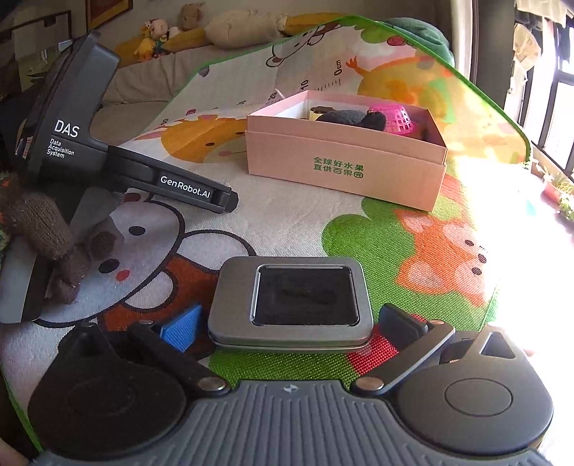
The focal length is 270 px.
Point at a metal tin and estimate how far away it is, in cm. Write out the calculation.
Location: (260, 293)
Edges: (212, 303), (370, 305)
Apparent size = √((370 − 212)² + (305 − 303)²) = 158 px
True size ≈ 7.9 cm
Depth = focal length × true size ÷ apparent size = 270 × 7.9 ÷ 158 = 13.5 cm
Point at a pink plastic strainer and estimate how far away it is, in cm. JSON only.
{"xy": [399, 123], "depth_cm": 28.9}
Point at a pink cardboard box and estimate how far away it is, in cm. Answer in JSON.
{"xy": [395, 169], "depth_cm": 22.3}
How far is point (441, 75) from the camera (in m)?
0.378
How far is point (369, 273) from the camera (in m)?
0.182
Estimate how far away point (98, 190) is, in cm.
13.4
